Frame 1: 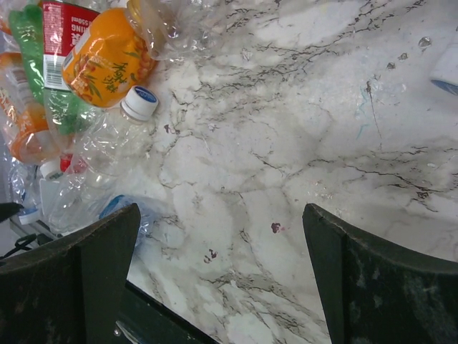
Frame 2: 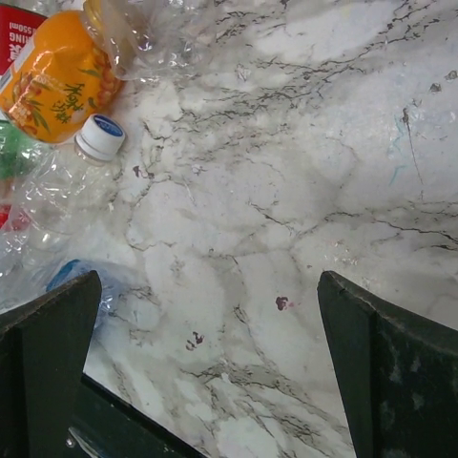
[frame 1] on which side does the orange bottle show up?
left
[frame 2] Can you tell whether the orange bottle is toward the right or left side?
left
